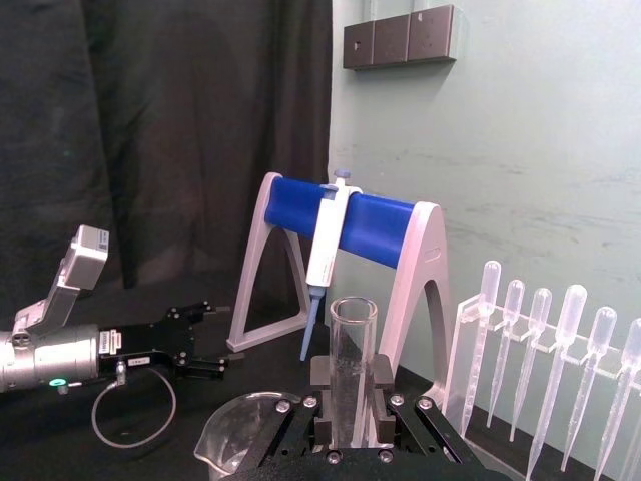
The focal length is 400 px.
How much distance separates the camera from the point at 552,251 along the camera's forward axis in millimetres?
683

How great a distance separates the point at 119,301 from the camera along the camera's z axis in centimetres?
77.5

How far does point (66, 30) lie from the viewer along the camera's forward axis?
0.638 meters

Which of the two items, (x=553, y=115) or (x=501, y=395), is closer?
(x=553, y=115)

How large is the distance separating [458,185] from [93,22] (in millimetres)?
723

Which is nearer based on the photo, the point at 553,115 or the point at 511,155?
the point at 553,115

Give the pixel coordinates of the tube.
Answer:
(353,342)

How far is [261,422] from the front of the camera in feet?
1.142

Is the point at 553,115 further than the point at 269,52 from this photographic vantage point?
No

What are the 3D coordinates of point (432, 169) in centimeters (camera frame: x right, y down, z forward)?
(23.5, -15.0, 82.4)

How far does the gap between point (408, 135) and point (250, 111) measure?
1.161ft

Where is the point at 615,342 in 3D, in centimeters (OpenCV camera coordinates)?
(48.1, 16.4, 63.5)

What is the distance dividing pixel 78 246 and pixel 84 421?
0.869 ft

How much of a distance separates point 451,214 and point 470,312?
0.471 meters

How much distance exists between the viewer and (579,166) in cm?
63.1

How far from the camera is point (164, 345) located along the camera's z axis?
1.416 feet

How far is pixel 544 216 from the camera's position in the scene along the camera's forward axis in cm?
68.2

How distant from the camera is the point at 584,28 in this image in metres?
0.598
